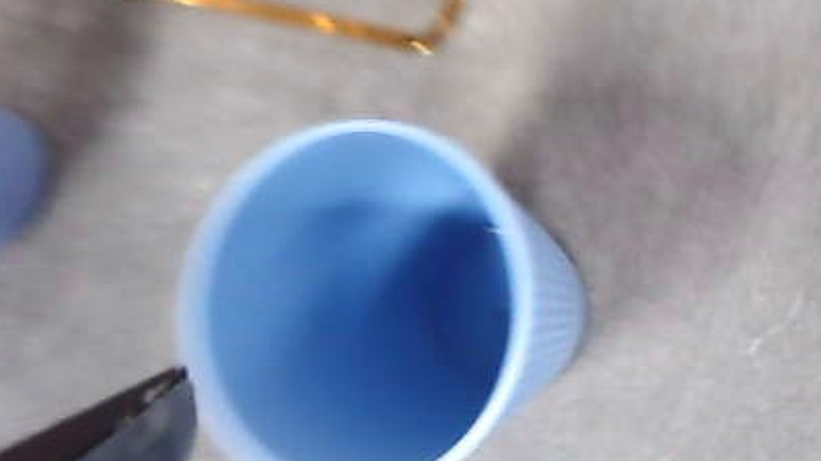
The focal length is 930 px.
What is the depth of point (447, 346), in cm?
30.9
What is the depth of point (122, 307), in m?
0.348
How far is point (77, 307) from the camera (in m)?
0.353
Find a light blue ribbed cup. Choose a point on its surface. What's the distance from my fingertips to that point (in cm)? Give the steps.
Where the fingertips would meet: pixel (540, 438), depth ≈ 12.3 cm
Light blue ribbed cup: pixel (377, 305), depth ≈ 28.4 cm
Forward = object depth - fingertip depth = 28.4 - 12.3 = 16.1 cm
Right of the fingertips ≈ -4.9 cm
Down from the fingertips ≈ -0.2 cm
Straight-line distance = √(forward² + right² + down²) = √(16.1² + (-4.9)² + (-0.2)²) = 16.8 cm
